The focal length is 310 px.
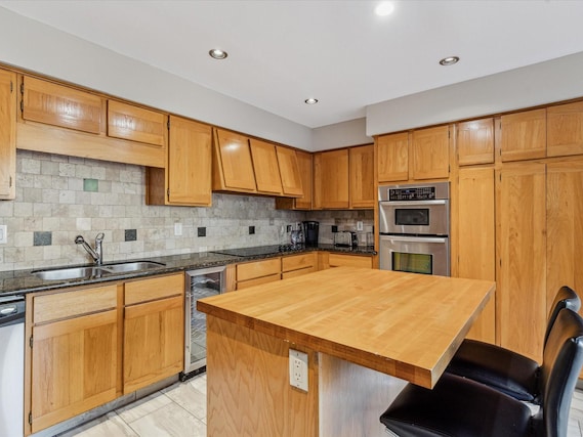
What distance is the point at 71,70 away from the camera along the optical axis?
6.99ft

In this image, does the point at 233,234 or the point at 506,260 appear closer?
the point at 506,260

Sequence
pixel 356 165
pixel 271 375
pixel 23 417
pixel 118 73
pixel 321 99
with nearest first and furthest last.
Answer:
pixel 271 375 < pixel 23 417 < pixel 118 73 < pixel 321 99 < pixel 356 165

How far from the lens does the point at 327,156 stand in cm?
440

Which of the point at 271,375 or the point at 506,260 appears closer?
the point at 271,375

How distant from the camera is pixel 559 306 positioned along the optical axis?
1349 millimetres

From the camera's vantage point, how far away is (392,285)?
5.73ft

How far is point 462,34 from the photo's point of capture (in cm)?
220

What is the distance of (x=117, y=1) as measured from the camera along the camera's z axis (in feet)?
5.97

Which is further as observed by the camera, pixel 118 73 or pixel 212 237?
pixel 212 237

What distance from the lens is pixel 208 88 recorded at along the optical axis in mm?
3041

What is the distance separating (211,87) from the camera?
3.04m

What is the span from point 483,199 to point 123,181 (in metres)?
3.33

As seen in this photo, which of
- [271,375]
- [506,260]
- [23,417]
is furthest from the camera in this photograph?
[506,260]

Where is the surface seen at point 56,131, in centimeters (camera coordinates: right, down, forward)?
(-162, -60, 212)

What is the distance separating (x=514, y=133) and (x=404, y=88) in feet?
3.55

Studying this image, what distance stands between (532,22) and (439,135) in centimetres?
123

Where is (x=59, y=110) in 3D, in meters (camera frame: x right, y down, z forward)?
(-1.61, -0.75, 2.13)

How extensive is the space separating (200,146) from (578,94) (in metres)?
3.22

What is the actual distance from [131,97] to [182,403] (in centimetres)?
238

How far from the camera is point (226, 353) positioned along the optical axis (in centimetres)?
134

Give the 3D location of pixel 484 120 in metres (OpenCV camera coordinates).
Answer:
(1.82, -0.93, 2.95)

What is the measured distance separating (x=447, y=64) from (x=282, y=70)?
4.63ft
